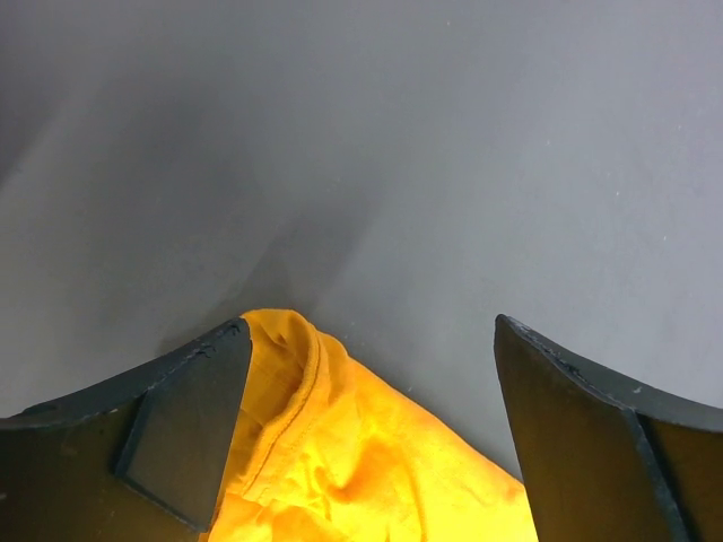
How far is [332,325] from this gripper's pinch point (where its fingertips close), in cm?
5.4

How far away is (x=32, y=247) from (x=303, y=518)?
0.147 m

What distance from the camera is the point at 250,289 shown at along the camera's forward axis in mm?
183

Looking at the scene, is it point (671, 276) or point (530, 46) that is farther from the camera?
point (671, 276)

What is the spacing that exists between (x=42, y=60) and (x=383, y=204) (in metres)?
0.137

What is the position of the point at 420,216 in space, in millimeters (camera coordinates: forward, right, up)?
(214, 26, 27)

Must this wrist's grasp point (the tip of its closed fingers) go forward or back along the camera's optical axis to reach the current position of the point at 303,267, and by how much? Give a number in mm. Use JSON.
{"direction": "forward", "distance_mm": 43}

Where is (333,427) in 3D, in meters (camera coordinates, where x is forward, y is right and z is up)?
(0.168, -0.013, -0.060)

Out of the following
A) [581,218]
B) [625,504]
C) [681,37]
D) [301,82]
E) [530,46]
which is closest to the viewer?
[625,504]

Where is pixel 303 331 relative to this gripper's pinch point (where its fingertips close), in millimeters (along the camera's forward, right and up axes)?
(15, -25, -3)

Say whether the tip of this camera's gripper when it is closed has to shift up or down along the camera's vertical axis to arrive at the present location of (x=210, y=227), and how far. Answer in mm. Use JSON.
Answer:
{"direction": "up", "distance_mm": 37}

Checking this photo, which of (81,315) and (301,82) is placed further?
(301,82)

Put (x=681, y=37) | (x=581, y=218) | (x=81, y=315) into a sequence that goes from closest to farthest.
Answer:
(x=81, y=315), (x=581, y=218), (x=681, y=37)

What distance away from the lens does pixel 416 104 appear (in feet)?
0.679

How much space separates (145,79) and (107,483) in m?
0.144

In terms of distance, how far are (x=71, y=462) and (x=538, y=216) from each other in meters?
0.236

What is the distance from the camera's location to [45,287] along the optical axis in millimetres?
154

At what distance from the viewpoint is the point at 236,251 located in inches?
7.08

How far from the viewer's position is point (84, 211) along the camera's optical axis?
0.157 m

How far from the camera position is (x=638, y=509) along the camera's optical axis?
0.068 m

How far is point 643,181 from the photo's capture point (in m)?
0.280

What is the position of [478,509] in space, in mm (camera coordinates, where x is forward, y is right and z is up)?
(204, 52, -111)

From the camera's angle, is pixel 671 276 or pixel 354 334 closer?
pixel 354 334

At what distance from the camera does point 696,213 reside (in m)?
0.308

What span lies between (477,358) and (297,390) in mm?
118

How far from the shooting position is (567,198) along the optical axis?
0.253 metres

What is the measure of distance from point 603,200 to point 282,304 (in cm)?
20.4
